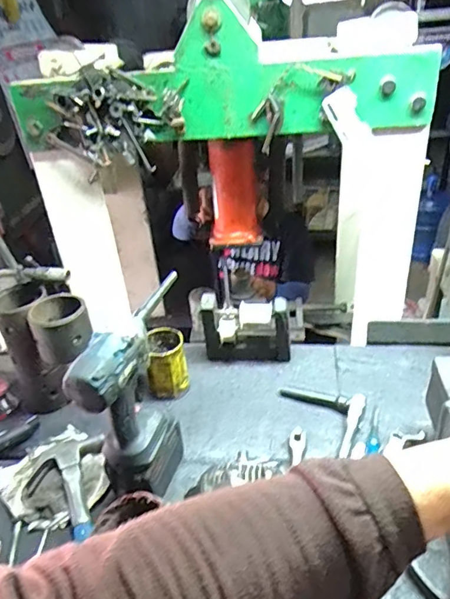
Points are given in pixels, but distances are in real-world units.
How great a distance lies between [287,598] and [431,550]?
422 mm

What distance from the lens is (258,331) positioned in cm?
88.6

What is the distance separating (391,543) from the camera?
0.255m

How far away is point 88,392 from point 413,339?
62.8cm

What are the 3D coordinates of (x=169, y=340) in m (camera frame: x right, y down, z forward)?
(-0.099, 0.073, 0.847)

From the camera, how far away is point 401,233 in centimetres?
95.1

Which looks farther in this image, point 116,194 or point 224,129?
point 116,194

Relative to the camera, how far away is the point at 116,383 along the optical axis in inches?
21.35

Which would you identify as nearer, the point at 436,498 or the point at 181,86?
the point at 436,498

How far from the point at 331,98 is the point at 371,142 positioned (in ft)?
0.378

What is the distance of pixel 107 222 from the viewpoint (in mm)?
991

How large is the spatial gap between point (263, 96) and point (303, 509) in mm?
714

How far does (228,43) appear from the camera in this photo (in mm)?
773

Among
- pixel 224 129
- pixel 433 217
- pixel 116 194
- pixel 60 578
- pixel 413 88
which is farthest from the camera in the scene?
pixel 433 217

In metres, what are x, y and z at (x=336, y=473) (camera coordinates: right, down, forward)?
(0.065, 0.102, 0.274)

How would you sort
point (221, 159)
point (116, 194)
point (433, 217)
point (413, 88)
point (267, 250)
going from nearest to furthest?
1. point (413, 88)
2. point (221, 159)
3. point (116, 194)
4. point (267, 250)
5. point (433, 217)

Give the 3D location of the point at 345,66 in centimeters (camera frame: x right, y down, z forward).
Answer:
(19.9, -38.4, 77.8)

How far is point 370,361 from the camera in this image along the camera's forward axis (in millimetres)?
892

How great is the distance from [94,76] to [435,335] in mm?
777

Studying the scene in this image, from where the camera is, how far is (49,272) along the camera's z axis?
77.5cm

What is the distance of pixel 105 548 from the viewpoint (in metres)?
0.259

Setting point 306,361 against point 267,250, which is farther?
point 267,250

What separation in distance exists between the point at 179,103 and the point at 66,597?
77.4 cm
